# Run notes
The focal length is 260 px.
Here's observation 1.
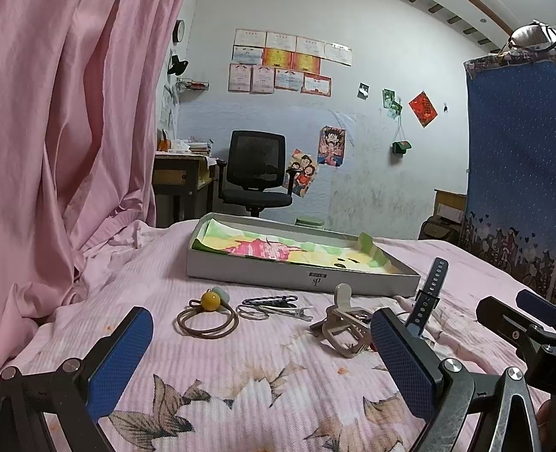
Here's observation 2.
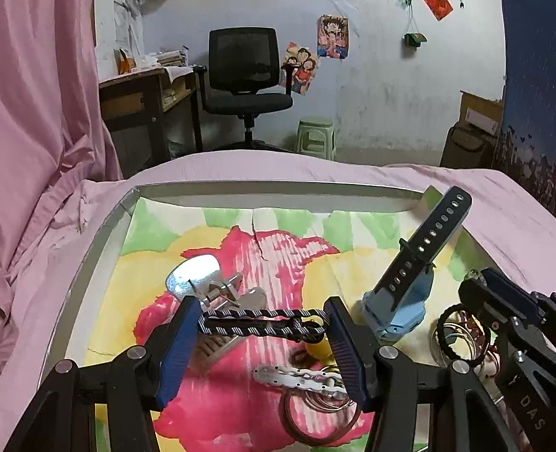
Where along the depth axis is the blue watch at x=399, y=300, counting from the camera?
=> approx. 5.4 inches
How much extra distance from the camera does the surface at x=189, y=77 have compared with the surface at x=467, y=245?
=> approx. 38.4 inches
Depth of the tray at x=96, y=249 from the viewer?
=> approx. 6.5 inches
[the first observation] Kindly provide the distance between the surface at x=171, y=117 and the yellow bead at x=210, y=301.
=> approx. 77.9 inches
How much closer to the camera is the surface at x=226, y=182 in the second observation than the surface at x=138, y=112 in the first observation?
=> 22.7 inches
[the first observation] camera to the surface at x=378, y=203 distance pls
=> approx. 98.8 inches
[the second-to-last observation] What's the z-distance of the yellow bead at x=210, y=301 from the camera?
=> approx. 8.9 inches
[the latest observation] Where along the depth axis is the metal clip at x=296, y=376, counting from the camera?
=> approx. 5.1 inches
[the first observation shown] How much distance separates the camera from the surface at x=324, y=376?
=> approx. 6.1 inches
